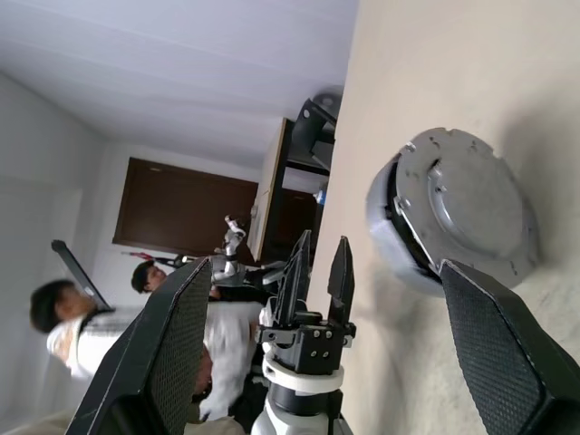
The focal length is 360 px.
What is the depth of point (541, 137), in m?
0.194
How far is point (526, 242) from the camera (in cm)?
18.1
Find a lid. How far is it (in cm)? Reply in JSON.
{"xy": [470, 207], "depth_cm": 17.1}
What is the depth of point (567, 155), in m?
0.176
